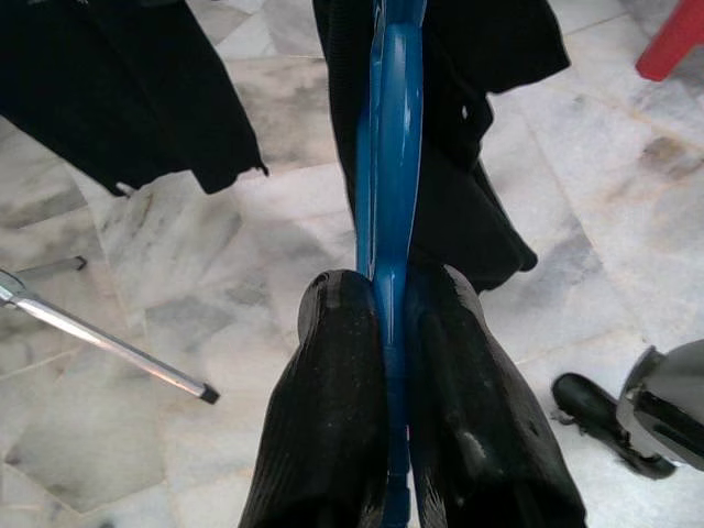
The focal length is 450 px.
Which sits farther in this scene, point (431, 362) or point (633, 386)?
point (633, 386)

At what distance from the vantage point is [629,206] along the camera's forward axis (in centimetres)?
84.2

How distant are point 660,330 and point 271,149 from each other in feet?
2.748

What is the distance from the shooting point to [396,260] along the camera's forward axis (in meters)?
0.089

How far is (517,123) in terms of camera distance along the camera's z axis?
0.940m

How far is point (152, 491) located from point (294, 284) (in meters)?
0.445

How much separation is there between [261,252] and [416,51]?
0.849 metres

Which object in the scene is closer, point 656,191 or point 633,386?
point 633,386

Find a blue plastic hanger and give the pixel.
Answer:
(388, 166)

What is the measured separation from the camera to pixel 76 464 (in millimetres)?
819

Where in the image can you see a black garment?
(472, 210)

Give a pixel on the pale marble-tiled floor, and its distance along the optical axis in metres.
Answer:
(154,319), 0.897 metres

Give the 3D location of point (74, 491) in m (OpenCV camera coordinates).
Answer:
(-0.514, 0.413, 0.803)

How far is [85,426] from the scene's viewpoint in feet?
2.761

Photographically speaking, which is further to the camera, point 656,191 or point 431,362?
point 656,191

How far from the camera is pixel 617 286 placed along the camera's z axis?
2.582 feet

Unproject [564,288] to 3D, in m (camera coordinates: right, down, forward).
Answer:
(0.377, 0.044, 0.799)

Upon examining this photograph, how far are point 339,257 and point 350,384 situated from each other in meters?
0.826

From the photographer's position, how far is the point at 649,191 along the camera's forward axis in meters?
0.847

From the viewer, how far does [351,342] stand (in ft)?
0.216
